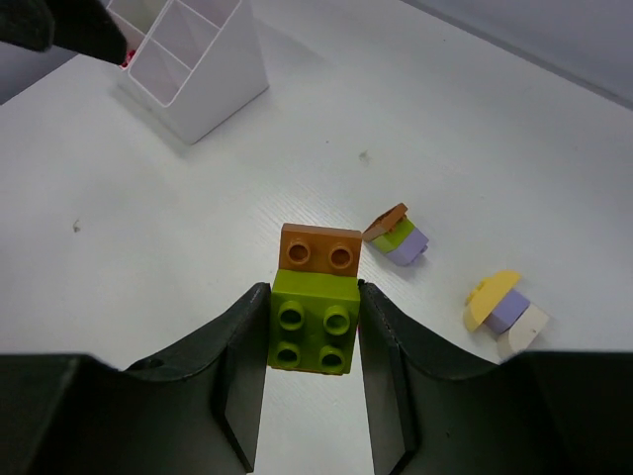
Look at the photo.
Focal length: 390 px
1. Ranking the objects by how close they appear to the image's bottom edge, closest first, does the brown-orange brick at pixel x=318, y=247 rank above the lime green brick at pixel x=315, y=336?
No
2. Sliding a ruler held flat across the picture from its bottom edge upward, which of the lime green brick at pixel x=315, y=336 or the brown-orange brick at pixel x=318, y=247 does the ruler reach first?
The lime green brick
